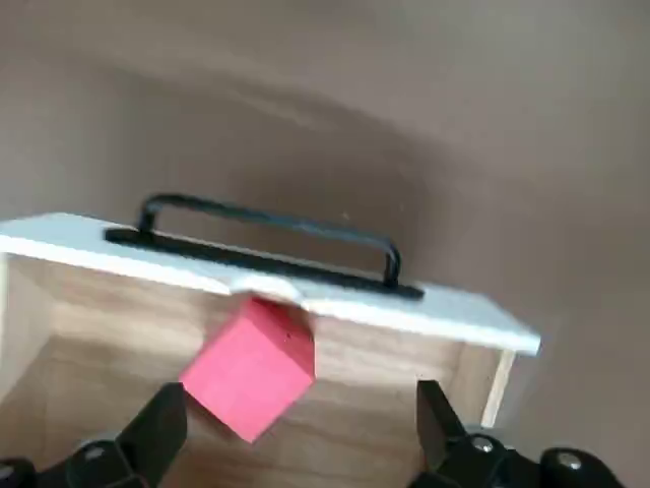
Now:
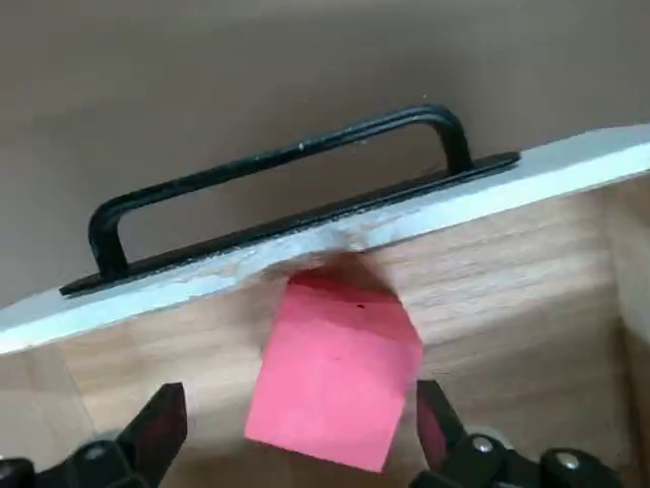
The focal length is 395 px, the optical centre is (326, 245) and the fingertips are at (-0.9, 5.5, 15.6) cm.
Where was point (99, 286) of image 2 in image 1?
[130, 243]
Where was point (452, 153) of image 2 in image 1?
[387, 275]
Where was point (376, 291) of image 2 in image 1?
[302, 329]
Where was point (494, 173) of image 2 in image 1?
[407, 299]
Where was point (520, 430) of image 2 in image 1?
[348, 463]
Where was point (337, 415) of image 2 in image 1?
[245, 398]
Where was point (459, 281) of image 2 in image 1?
[357, 348]
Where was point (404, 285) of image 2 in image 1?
[321, 334]
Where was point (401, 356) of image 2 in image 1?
[298, 378]
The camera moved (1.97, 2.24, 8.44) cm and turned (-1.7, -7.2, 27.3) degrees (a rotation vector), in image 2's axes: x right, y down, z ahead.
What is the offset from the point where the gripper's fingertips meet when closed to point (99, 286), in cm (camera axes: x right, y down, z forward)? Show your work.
In image 1: (130, 243)
Lens distortion: small
Corrected for the turn = (130, 243) rotated by (1.7, 7.2, -27.3) degrees = (204, 306)
Disparity in x = 204 - 99 = 105 px
Pixels from centre = 204 - 326 = -122 px
Depth = (focal length * move right - pixels from centre * move ahead) / disparity = (395 * 1.97 - (-122) * 8.44) / 105 = (778.15 - (-1029.68)) / 105 = 1807.83 / 105 = 17.2 cm
Right of the camera = (x - centre x) * depth / focal length = (99 - 326) * 17.2 / 395 = -9.9 cm
Down from the camera = (y - centre y) * depth / focal length = (286 - 245) * 17.2 / 395 = 1.8 cm
From the fingertips = (right, down, depth) - fingertips = (-9.9, 1.8, 17.2) - (-0.9, 5.5, 15.6) = (-9.0, -3.7, 1.6) cm
If I closed now, would that point be between the fingertips? no
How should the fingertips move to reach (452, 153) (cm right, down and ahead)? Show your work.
In image 1: (387, 275)
Lens distortion: small
Corrected for the turn = (387, 275) rotated by (1.7, 7.2, -27.3) degrees = (442, 220)
Disparity in y = 220 - 153 = 67 px
Pixels from centre = 220 - 245 = -25 px
Depth = (focal length * move down - pixels from centre * move ahead) / disparity = (395 * 2.24 - (-25) * 8.44) / 67 = (884.8 - (-211)) / 67 = 1095.8 / 67 = 16.4 cm
Right of the camera = (x - centre x) * depth / focal length = (452 - 326) * 16.4 / 395 = 5.2 cm
Down from the camera = (y - centre y) * depth / focal length = (153 - 245) * 16.4 / 395 = -3.8 cm
From the fingertips = (right, down, depth) - fingertips = (5.2, -3.8, 16.4) - (-0.9, 5.5, 15.6) = (6.1, -9.3, 0.8) cm
If I closed now, would that point be between the fingertips? no
